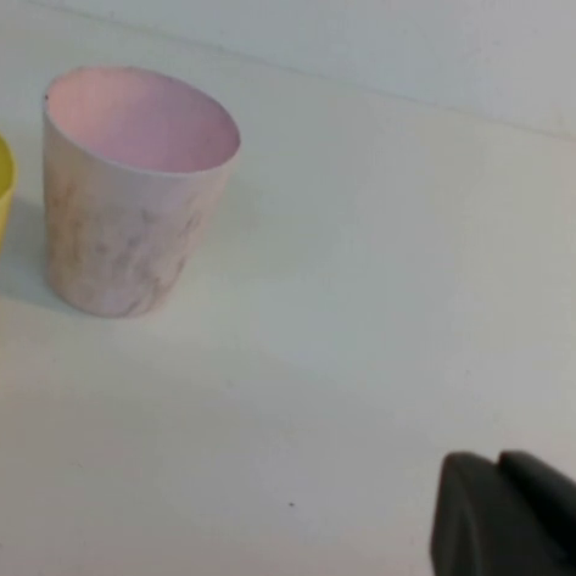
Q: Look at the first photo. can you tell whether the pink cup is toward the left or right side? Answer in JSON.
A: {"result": "left"}
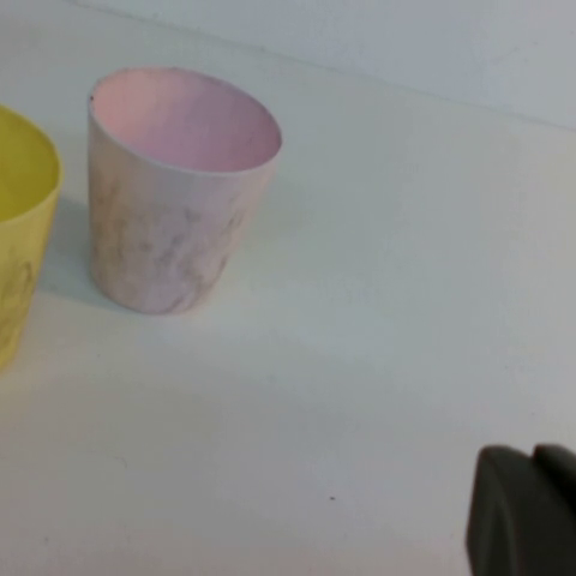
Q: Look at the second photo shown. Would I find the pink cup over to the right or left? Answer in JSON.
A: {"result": "left"}
